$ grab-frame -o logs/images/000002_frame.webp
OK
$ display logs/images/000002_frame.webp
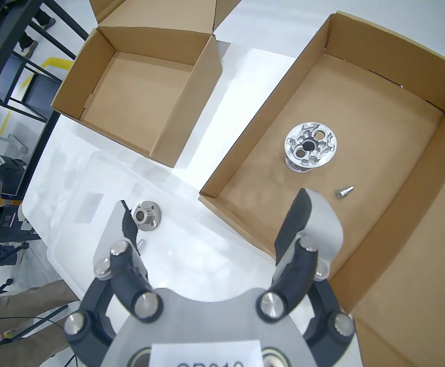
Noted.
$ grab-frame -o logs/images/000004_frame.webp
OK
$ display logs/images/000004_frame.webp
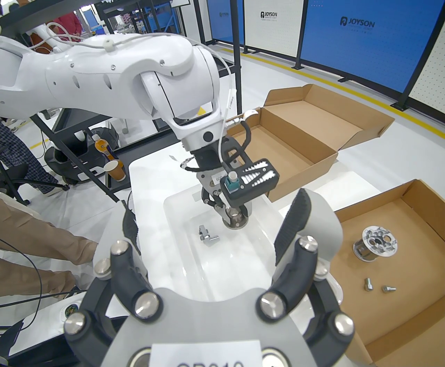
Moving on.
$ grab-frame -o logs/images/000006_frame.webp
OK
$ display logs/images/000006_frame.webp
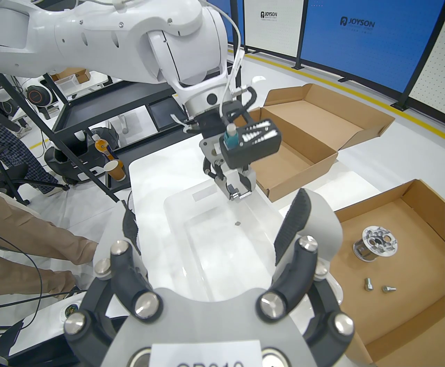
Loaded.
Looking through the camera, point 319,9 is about 138.9cm away.
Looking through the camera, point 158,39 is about 19.8cm away.
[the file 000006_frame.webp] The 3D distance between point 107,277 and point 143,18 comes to 26.5cm.
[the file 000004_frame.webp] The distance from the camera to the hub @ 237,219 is 35.5cm.
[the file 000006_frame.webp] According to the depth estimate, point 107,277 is 7.3cm from the camera.
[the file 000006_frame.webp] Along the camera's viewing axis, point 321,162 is 38.7cm out.
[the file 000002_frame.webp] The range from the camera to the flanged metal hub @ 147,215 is 29.1cm.
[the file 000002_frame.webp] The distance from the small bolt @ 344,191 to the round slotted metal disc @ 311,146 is 8.6cm.
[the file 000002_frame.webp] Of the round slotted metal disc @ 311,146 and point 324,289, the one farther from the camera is the round slotted metal disc @ 311,146.
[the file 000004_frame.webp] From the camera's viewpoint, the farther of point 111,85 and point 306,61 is point 306,61.
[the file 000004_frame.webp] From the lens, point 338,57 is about 161.0cm away.
